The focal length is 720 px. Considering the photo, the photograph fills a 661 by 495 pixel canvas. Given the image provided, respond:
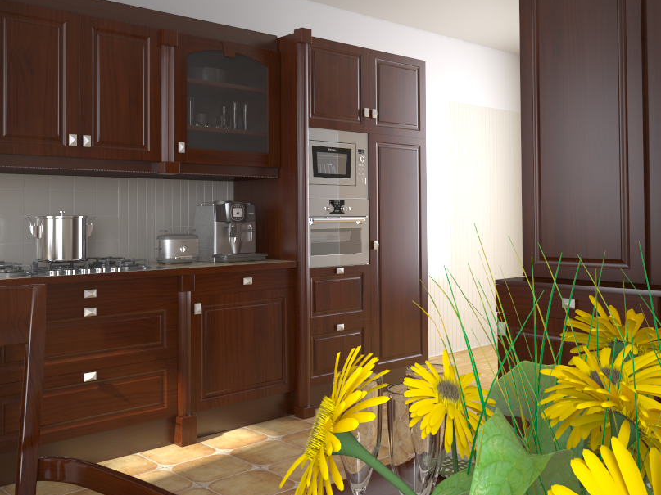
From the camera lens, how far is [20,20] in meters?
3.02

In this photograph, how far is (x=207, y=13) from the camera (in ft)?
13.5

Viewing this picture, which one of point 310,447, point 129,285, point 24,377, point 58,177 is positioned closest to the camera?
point 310,447

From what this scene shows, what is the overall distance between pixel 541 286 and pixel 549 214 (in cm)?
32

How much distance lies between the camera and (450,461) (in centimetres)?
84

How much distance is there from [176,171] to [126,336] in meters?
0.79

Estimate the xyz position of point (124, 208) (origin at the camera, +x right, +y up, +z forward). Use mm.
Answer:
(-1071, 208, 3830)

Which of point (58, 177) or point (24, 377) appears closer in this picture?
point (24, 377)

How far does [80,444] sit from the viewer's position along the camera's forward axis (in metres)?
3.15

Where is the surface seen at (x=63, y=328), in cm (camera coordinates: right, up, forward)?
(-109, -33, 306)

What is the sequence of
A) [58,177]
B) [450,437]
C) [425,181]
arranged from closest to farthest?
1. [450,437]
2. [58,177]
3. [425,181]

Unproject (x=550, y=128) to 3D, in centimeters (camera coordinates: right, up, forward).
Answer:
(84, 46, 272)

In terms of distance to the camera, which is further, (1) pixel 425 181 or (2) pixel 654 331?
(1) pixel 425 181

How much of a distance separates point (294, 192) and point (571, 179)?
1.60 m

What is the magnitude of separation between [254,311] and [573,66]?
76.3 inches

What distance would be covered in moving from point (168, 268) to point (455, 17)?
9.43 ft

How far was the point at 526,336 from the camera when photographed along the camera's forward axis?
2.65 meters

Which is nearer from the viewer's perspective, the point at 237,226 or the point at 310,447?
the point at 310,447

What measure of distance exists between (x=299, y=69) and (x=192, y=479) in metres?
2.05

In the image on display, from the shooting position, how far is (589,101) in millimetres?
2591

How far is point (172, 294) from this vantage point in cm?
338

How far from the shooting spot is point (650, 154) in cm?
245

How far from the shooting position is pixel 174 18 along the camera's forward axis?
11.4 ft
